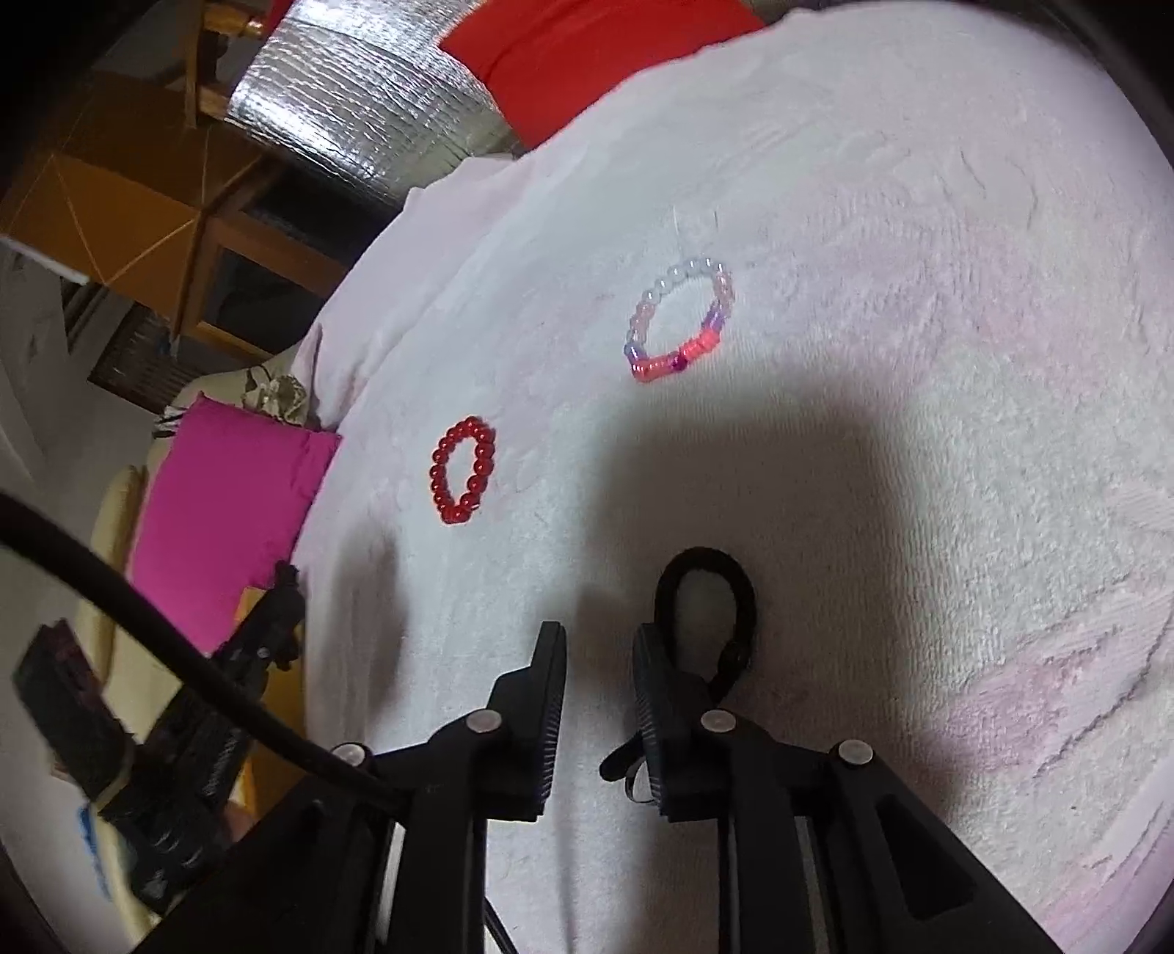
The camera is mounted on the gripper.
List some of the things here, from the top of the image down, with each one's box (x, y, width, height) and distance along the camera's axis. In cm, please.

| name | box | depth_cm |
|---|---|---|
| pastel bead bracelet | [624, 257, 110, 126] | 16.2 |
| red bead bracelet | [429, 416, 66, 108] | 23.4 |
| black hair tie | [599, 547, 158, 254] | 11.0 |

